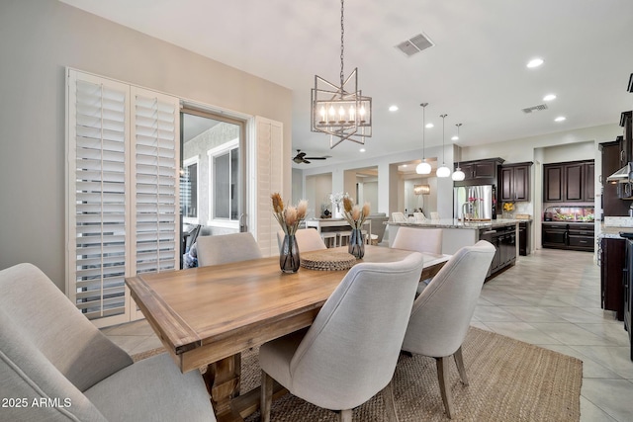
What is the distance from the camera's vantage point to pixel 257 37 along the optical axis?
273 centimetres

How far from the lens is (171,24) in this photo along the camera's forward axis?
2.55 metres

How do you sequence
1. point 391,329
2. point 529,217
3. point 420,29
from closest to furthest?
1. point 391,329
2. point 420,29
3. point 529,217

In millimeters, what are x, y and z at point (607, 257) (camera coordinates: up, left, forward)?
(-466, -2921, 2752)

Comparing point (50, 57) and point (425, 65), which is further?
point (425, 65)

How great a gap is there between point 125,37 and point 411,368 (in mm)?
3758

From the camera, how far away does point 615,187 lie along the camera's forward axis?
4520 mm

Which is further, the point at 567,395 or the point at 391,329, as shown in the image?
the point at 567,395

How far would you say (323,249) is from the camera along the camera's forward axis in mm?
2480

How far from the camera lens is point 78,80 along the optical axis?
2338mm

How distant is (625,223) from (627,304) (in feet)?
10.3

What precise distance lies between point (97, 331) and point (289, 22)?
2.70 m

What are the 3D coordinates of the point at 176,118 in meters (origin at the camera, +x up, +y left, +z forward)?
(0.97, 1.46, 2.86)

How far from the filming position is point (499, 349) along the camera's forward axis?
219 centimetres

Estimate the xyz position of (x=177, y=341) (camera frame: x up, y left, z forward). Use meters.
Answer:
(-0.38, 0.40, 0.80)

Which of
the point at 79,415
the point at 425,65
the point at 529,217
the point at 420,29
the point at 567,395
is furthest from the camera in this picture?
the point at 529,217

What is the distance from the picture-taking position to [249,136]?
139 inches

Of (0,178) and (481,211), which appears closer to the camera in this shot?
(0,178)

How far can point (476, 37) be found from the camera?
8.94 feet

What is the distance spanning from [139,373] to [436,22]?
10.8 feet

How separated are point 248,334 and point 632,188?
5.45 metres

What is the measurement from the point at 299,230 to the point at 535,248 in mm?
7394

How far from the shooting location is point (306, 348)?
3.41 ft
